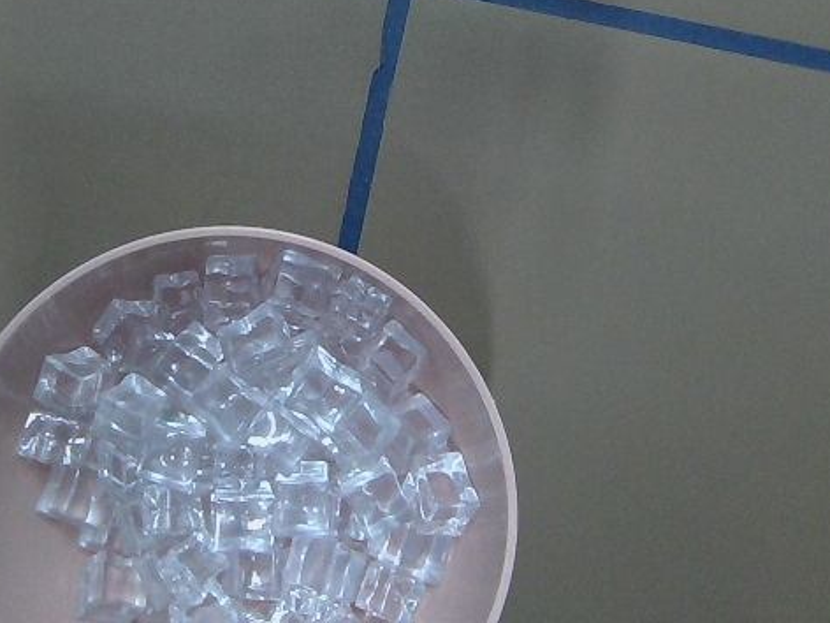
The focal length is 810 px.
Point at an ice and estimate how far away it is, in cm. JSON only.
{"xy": [440, 490], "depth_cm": 32.2}
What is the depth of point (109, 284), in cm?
31.0
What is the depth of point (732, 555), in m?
0.38
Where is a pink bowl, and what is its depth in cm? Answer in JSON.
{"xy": [11, 562], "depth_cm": 31.5}
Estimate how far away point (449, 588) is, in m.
0.31
